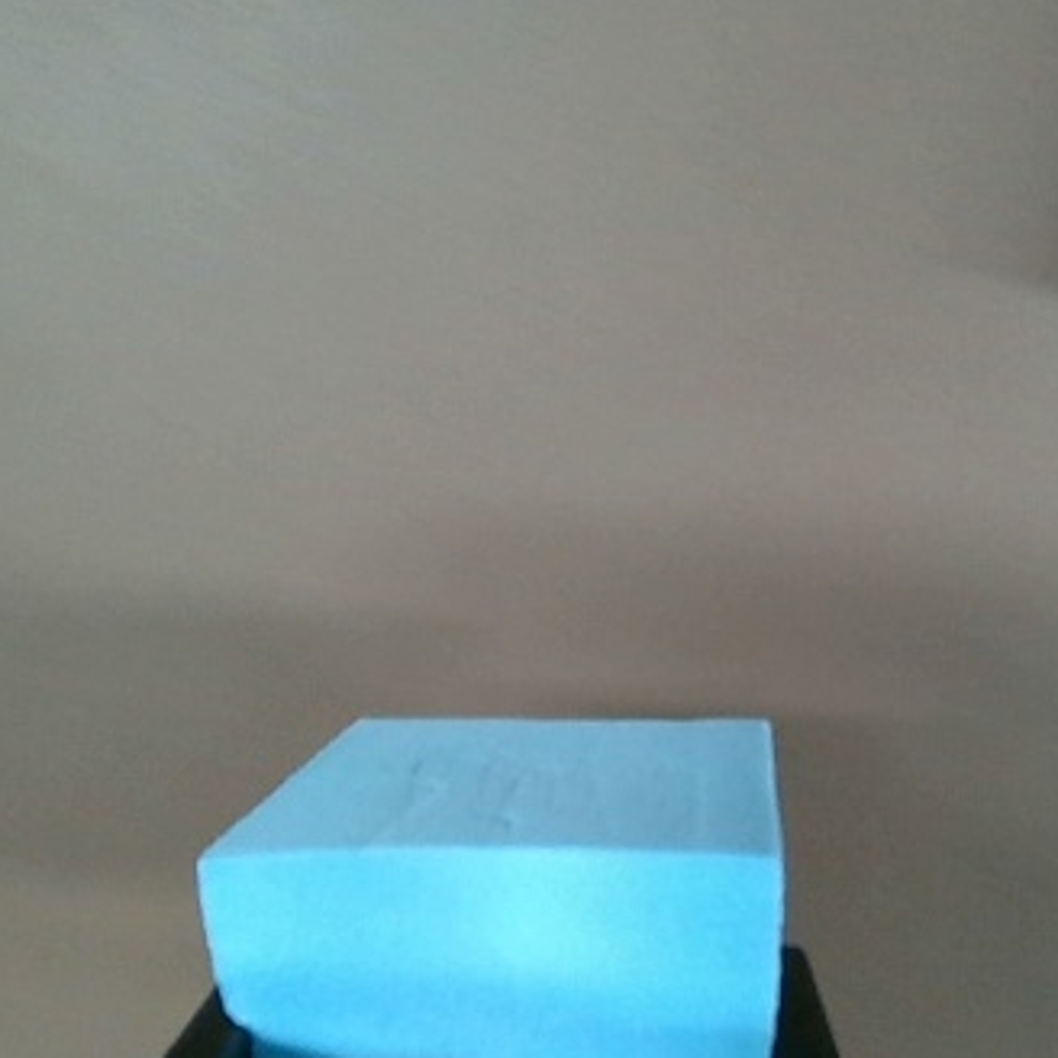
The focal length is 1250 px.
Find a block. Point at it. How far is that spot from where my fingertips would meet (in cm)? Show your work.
Where the fingertips would meet: pixel (532, 1007), depth ≈ 16.4 cm
Block: pixel (495, 933), depth ≈ 12.6 cm
Forward = object depth − fingertip depth = 12.6 − 16.4 = -3.8 cm
Right of the fingertips ≈ -0.1 cm
Down from the fingertips ≈ -2.1 cm
Distance = √(forward² + right² + down²) = √((-3.8)² + (-0.1)² + (-2.1)²) = 4.3 cm
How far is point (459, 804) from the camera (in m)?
0.14
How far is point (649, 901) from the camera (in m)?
0.12
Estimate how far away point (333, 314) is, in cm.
25.4
